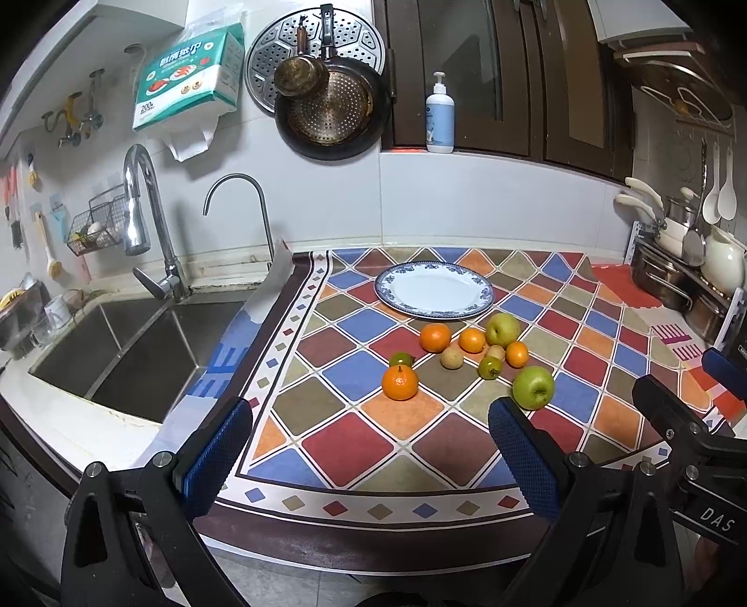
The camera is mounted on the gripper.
Which way should the camera turn, right or left, for the green apple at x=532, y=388 to still be visible after whatever is at the centre of the current view has left the frame?
Options: left | right
right
If the robot grabbed the green apple when it meant to grab the orange at x=400, y=380, did it err to the left or right?
Options: right | left
right
